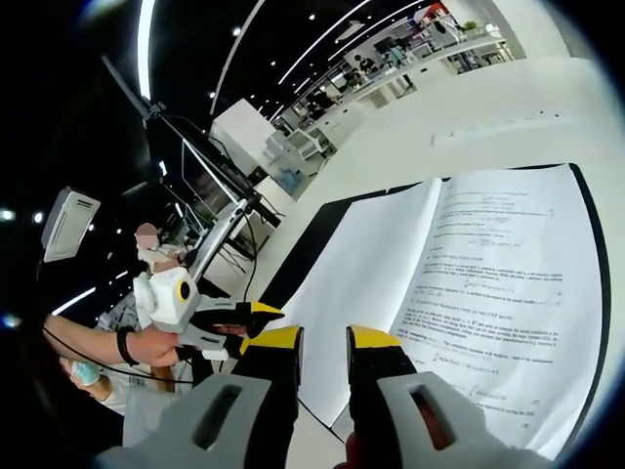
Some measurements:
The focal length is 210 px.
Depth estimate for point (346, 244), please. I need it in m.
0.303 m
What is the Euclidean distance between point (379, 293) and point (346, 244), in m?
0.118 m
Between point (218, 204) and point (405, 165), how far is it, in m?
0.560 m
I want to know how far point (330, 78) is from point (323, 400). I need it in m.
5.789 m
